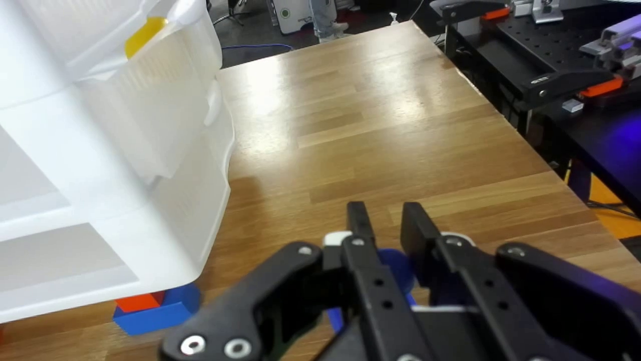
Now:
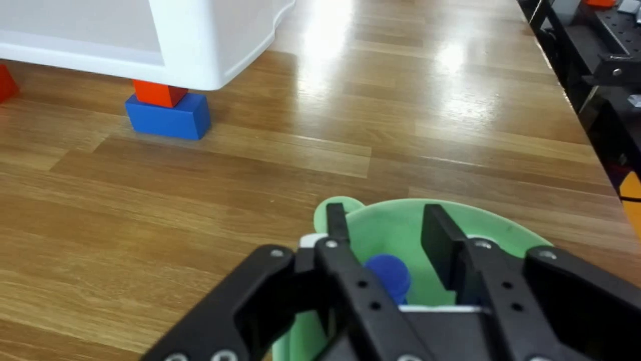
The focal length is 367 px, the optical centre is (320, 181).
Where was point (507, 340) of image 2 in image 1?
on the gripper
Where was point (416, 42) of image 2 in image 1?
[356, 116]
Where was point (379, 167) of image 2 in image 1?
hidden
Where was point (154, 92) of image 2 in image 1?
[138, 301]
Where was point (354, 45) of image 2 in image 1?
[302, 143]
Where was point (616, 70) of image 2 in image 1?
[541, 92]
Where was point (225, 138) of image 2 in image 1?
hidden
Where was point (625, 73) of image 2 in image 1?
[550, 91]
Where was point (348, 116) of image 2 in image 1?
[326, 228]
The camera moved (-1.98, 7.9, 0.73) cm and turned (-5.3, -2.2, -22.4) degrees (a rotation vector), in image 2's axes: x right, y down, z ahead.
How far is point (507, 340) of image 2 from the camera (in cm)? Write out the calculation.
In image 1: it moves with the camera, so can't triangulate
Depth by eye ≈ 7.6 cm
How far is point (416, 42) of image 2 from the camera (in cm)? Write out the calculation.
In image 1: (356, 116)
Lens distortion: small
Corrected for the turn = (356, 116) rotated by (5.3, 2.2, 22.4) degrees = (400, 103)
Shift in y = 103 − 42 = 61 px
Pixels from centre = 103 − 181 = -78 px
Depth = (focal length × move down − pixels from centre × move ahead) / shift = (367 × 7.9 − (-78) × 0.73) / 61 = (2899.3 − (-56.94)) / 61 = 2956.24 / 61 = 48.5 cm
